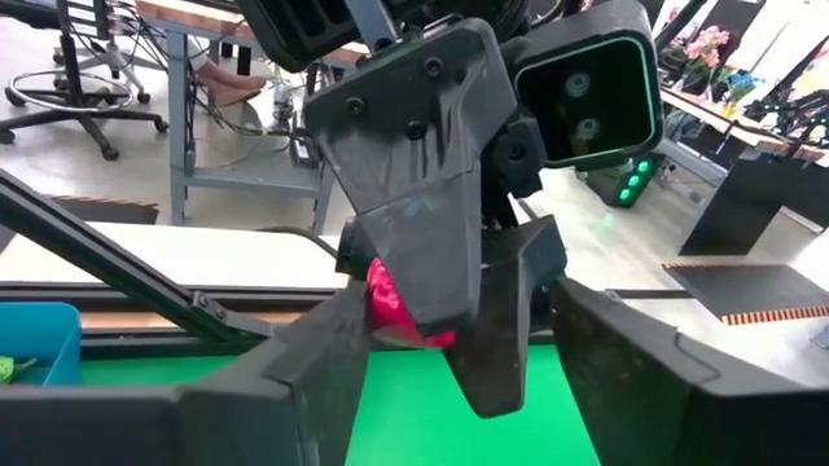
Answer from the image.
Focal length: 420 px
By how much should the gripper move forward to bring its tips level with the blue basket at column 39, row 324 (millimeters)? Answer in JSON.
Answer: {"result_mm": 164}
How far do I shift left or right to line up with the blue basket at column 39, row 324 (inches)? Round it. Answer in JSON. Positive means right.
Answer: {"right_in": -11}
